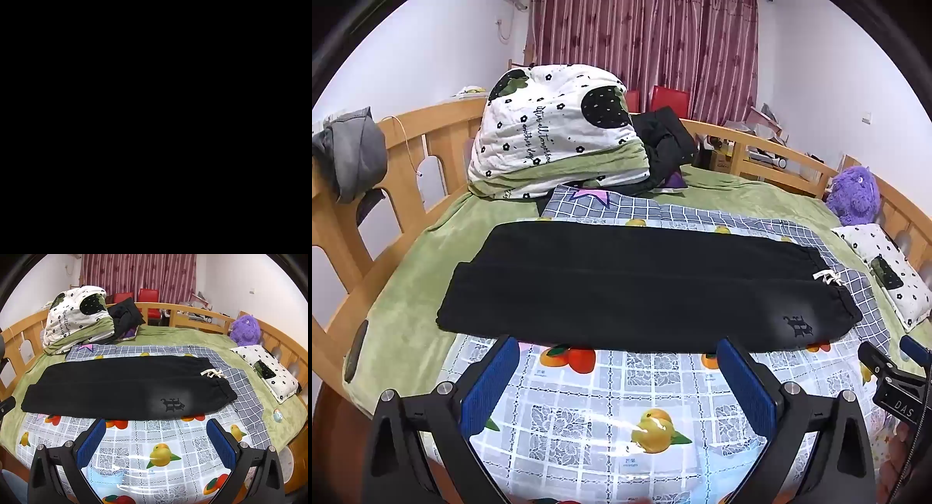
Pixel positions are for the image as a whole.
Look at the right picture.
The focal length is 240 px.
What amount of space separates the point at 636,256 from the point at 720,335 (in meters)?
0.25

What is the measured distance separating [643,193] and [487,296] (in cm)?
57.4

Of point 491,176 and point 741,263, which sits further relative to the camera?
point 491,176

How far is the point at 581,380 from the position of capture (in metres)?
0.30

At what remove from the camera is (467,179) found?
2.428 feet

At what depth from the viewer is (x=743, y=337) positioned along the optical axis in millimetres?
352

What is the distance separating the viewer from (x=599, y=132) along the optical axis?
24.96 inches

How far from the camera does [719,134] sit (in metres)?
0.94

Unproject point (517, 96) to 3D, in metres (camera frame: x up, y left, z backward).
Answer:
(0.615, 0.361, -0.630)

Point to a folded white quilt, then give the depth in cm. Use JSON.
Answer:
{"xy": [559, 127], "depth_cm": 62.3}

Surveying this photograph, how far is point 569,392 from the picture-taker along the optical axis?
0.28 m

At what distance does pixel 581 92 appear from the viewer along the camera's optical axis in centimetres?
59.6

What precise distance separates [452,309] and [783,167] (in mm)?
2565

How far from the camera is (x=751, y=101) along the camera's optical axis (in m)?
1.77

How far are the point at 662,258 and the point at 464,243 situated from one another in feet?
1.66

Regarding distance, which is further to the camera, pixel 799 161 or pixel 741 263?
pixel 799 161

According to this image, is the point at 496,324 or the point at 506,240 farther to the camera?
the point at 506,240

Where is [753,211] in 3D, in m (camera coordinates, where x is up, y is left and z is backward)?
(0.214, -0.511, -0.775)
